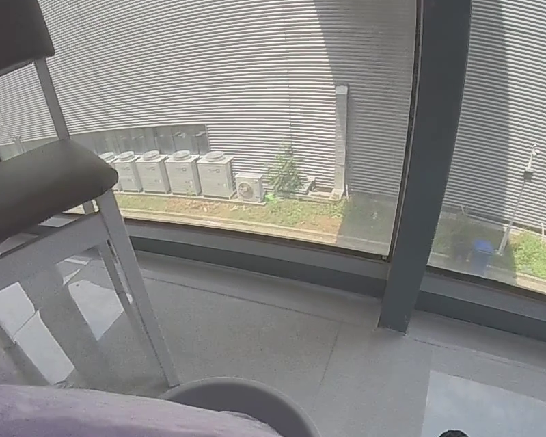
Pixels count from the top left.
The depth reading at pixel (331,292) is 849 millimeters.
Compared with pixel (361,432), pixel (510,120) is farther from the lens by 93 millimeters.
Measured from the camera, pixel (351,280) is 828 millimeters away.
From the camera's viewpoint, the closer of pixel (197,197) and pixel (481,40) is pixel (481,40).
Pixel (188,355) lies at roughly 691 millimeters from the camera.
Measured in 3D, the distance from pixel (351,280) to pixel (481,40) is 556 millimeters.
